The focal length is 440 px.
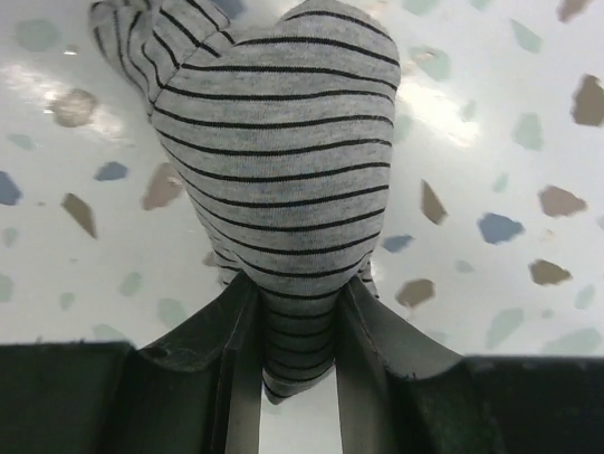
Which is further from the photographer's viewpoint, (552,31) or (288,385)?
(552,31)

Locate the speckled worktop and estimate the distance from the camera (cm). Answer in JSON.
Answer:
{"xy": [518, 77], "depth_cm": 15.7}

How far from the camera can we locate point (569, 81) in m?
0.16

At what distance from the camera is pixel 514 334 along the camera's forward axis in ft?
0.63

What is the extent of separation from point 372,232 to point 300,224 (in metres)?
0.02

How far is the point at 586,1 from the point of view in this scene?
0.15 meters

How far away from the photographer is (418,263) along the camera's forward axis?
0.582 feet

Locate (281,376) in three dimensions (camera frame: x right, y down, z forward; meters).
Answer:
(-0.006, 0.044, 0.130)

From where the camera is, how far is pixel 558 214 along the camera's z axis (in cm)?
17.5

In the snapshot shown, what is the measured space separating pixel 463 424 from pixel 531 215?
0.16m

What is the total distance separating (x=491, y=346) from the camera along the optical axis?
0.634ft

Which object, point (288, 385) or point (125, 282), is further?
point (125, 282)

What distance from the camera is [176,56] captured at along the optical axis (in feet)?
0.35

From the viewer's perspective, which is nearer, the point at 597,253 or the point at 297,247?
the point at 297,247

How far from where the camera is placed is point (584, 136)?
166mm

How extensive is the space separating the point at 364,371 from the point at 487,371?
40 millimetres

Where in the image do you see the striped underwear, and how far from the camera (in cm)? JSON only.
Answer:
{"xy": [272, 155], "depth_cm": 10.0}

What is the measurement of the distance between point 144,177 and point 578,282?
182 millimetres

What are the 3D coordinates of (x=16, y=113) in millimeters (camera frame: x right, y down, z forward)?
(-98, -39, 148)
